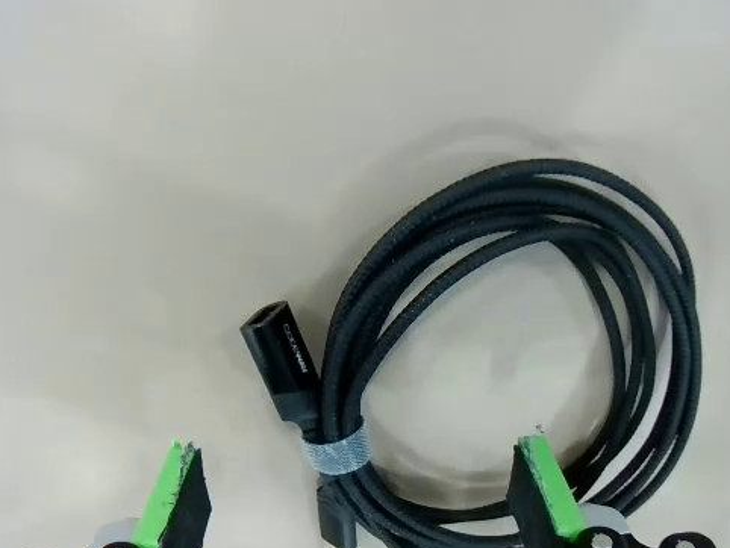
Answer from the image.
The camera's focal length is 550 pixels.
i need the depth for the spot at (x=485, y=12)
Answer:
approximately 14.6 cm
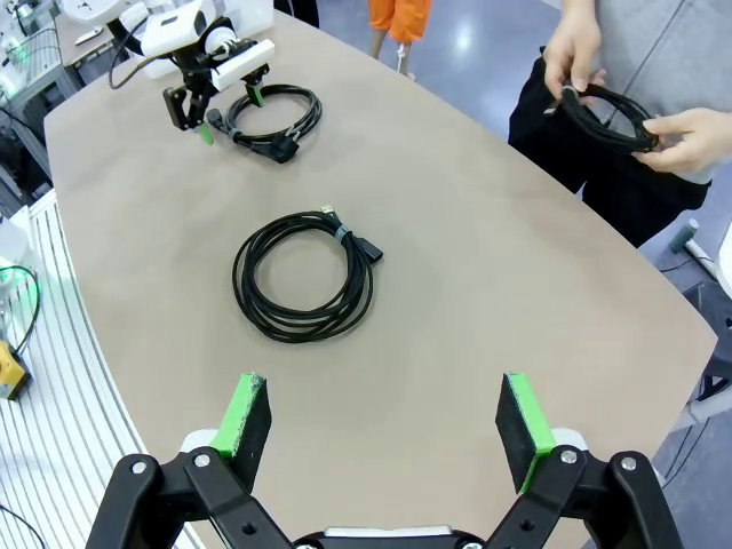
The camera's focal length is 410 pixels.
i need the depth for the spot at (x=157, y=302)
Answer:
approximately 44.8 cm
